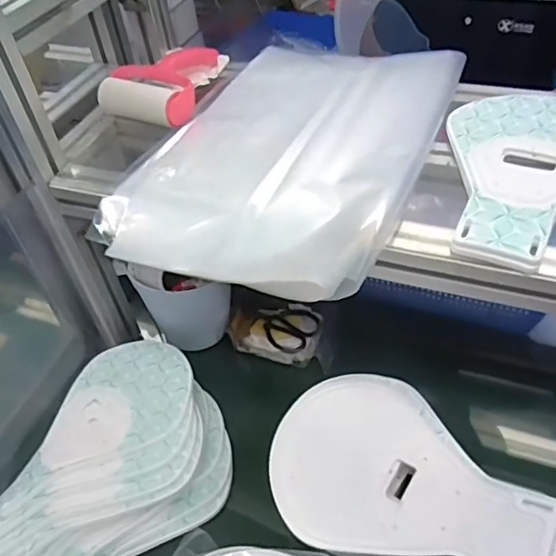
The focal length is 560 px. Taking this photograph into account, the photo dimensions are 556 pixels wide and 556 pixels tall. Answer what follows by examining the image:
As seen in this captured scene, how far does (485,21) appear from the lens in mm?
1080

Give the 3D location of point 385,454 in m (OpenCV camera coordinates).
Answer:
(0.107, 0.174, 0.553)

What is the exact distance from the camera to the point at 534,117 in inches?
22.67

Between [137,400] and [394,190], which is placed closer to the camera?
[394,190]

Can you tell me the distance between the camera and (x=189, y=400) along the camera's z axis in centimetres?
66.7

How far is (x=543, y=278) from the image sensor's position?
0.450 meters

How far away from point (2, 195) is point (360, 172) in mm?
413

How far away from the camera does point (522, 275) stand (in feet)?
1.488

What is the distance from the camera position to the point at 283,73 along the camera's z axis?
678 mm

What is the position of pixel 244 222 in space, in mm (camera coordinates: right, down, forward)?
(-31, -52, 523)

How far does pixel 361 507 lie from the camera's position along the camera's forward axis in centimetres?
52.0

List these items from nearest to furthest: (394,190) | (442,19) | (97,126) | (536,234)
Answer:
(536,234)
(394,190)
(97,126)
(442,19)

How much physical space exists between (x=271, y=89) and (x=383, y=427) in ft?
1.314

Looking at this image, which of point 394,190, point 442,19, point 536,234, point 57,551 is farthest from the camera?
point 442,19

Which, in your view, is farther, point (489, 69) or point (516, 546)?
point (489, 69)

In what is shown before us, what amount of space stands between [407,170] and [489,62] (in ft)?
2.484

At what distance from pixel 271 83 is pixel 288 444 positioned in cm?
41.3

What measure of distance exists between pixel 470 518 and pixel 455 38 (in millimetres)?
947

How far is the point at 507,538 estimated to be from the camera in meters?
0.464

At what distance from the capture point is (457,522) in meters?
0.495

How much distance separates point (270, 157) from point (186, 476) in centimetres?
36.1

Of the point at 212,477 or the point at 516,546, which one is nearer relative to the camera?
the point at 516,546

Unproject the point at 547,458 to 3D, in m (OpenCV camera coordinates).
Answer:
(0.456, 0.306, 0.947)
